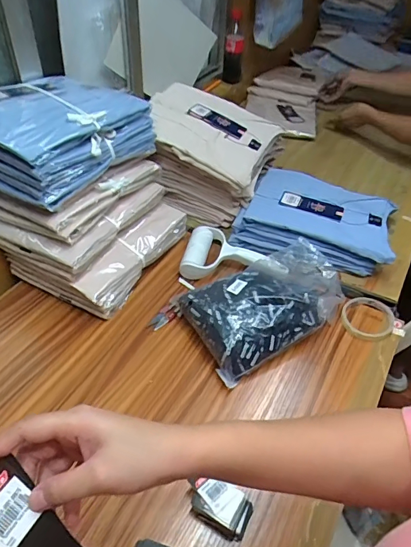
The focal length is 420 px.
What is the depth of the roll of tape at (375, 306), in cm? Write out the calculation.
Edges: (340, 318), (395, 318)
Real size ≈ 9.1 cm
Size in pixels = 395 - 340 = 55 px
Depth = focal length · real size / size in pixels = 420 · 9.1 / 55 = 69.5 cm
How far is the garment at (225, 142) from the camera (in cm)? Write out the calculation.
Edges: (150, 100), (265, 159)
Real size ≈ 25.8 cm
Size in pixels = √((265 - 150)² + (159 - 100)²) = 129 px
Depth = focal length · real size / size in pixels = 420 · 25.8 / 129 = 84.0 cm
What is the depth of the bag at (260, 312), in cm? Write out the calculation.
Edges: (204, 344), (331, 265)
Real size ≈ 24.6 cm
Size in pixels = √((331 - 204)² + (344 - 265)²) = 150 px
Depth = focal length · real size / size in pixels = 420 · 24.6 / 150 = 68.9 cm
